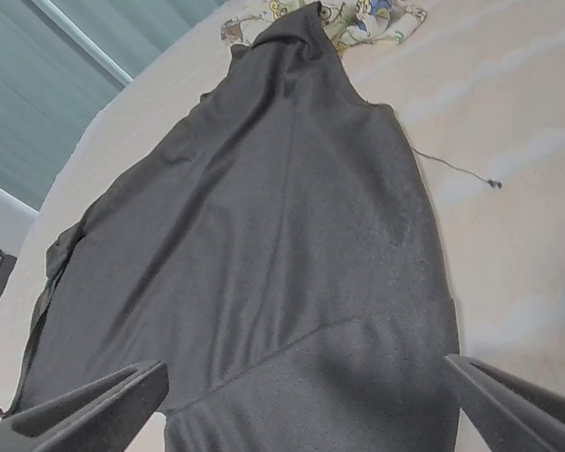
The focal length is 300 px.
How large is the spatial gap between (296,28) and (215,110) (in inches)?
5.08

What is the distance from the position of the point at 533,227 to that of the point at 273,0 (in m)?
0.411

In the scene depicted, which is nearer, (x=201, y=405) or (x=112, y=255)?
(x=201, y=405)

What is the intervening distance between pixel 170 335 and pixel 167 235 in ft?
0.341

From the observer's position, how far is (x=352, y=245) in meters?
0.163

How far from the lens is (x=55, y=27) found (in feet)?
3.860

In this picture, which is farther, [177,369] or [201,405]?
[177,369]

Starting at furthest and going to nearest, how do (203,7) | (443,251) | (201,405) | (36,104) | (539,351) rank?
1. (36,104)
2. (203,7)
3. (201,405)
4. (443,251)
5. (539,351)

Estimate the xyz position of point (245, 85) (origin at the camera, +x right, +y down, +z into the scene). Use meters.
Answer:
(-0.042, -0.156, 0.312)

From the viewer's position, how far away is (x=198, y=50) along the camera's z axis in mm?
713

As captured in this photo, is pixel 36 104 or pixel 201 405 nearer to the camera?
pixel 201 405

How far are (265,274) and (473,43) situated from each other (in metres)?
0.243

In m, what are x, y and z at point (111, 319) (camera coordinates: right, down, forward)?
(-0.177, 0.097, 0.280)

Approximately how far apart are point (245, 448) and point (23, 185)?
2770mm

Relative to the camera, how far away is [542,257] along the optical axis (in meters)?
0.108

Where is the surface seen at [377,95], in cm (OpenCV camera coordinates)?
(7.7, -10.6, 22.4)

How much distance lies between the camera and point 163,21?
4.248 ft

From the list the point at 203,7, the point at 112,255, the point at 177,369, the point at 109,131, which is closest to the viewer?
the point at 177,369

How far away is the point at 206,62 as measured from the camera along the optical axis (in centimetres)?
58.9

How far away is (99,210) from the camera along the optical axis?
446 mm

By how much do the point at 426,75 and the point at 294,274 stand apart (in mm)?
182

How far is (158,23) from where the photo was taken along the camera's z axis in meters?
1.300

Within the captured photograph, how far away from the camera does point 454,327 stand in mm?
114
